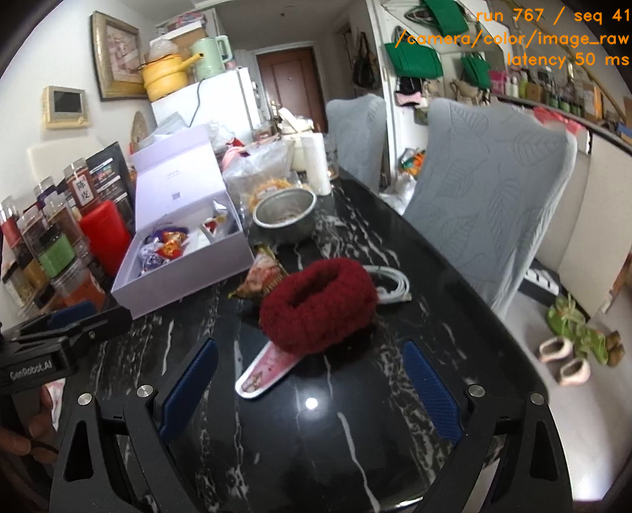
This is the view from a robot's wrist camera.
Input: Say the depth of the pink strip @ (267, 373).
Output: ~20cm
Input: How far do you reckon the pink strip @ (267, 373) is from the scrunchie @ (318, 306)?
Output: ~8cm
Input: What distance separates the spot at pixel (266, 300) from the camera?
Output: ~20cm
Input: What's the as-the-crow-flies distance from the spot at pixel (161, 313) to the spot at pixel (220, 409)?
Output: ~18cm
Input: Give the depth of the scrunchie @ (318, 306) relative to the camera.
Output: ~19cm
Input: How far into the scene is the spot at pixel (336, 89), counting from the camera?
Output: ~275cm
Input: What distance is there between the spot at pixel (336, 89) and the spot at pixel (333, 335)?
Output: ~368cm
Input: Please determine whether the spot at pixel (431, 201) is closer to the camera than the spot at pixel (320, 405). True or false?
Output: false
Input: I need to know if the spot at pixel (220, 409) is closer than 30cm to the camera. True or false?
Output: true
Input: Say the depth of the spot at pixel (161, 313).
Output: ~29cm
